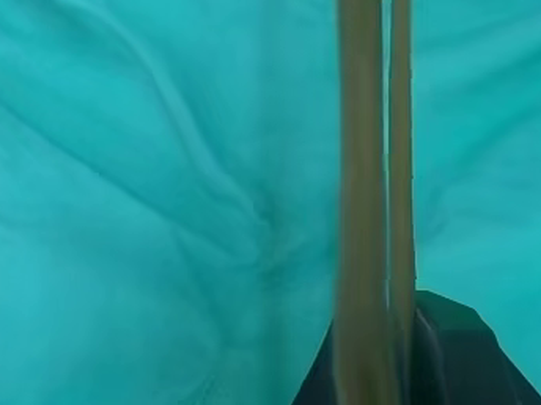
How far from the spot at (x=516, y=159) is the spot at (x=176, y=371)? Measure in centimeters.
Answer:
Just about 10.4 cm.
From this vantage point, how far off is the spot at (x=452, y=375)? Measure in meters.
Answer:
Close to 0.067 m.
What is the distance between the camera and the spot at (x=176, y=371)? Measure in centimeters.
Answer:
Roughly 15.3 cm.
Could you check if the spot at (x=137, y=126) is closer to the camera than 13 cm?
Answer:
no
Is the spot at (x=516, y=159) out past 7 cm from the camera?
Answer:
yes
